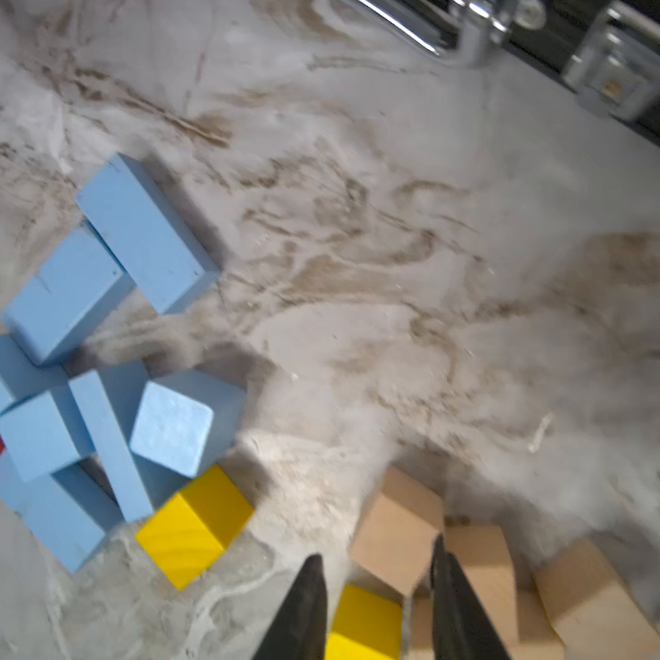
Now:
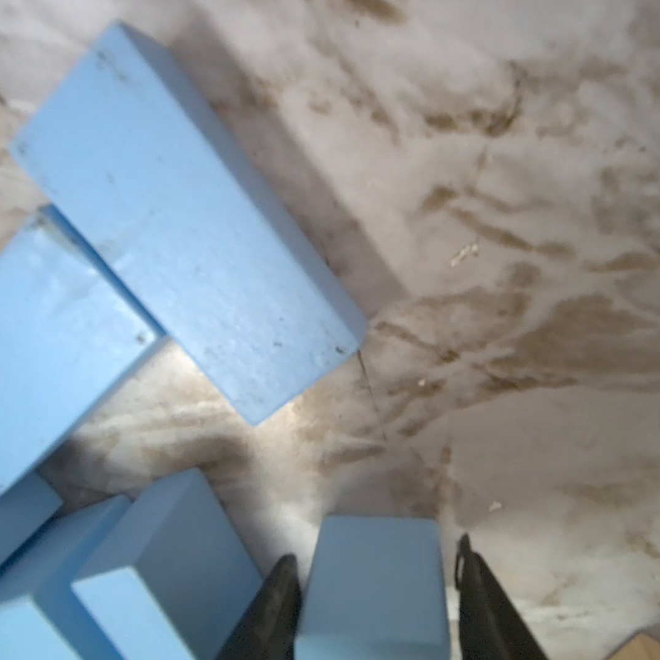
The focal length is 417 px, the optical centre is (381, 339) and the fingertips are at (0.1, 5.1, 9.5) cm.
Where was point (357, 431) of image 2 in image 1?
[220, 333]
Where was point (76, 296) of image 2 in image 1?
[91, 256]
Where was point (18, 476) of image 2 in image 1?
[52, 349]
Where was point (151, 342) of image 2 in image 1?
[120, 276]
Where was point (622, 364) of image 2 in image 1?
[343, 289]
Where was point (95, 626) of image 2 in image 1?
[78, 412]
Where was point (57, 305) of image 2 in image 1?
[82, 260]
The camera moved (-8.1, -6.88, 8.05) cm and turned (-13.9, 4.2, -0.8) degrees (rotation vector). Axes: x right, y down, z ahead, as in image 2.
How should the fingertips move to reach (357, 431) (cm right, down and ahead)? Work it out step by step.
Same point in image 1: (220, 333)
Lens distortion: small
Corrected for the turn = (220, 333) rotated by (13.9, -4.2, 0.8) degrees = (178, 225)
Disparity in y = 225 − 431 = -206 px
Pixels from centre = 225 − 339 = -114 px
Depth = (focal length × move down − pixels from centre × move ahead) ÷ disparity = (417 × (-6.88) − (-114) × 8.05) ÷ (-206) = (-2868.96 − (-917.7)) ÷ (-206) = -1951.26 ÷ (-206) = 9.5 cm
Right of the camera ≈ -0.6 cm
Down from the camera ≈ 1.9 cm
From the fingertips = (right, down, depth) − fingertips = (-0.6, 1.9, 9.5) − (0.1, 5.1, 9.5) = (-0.7, -3.2, 0.0) cm
Between the fingers? no
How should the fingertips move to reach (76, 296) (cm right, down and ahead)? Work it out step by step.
Same point in image 1: (91, 256)
Lens distortion: small
Corrected for the turn = (91, 256) rotated by (13.9, -4.2, 0.8) degrees = (16, 129)
Disparity in y = 129 − 296 = -167 px
Pixels from centre = 129 − 339 = -210 px
Depth = (focal length × move down − pixels from centre × move ahead) ÷ disparity = (417 × (-6.88) − (-210) × 8.05) ÷ (-167) = (-2868.96 − (-1690.5)) ÷ (-167) = -1178.46 ÷ (-167) = 7.1 cm
Right of the camera = (x − centre x) × depth ÷ focal length = (76 − 381) × 7.1 ÷ 417 = -5.2 cm
Down from the camera = (y − centre y) × depth ÷ focal length = (296 − 339) × 7.1 ÷ 417 = -0.7 cm
From the fingertips = (right, down, depth) − fingertips = (-5.2, -0.7, 7.1) − (0.1, 5.1, 9.5) = (-5.3, -5.8, -2.4) cm
Between the fingers? no
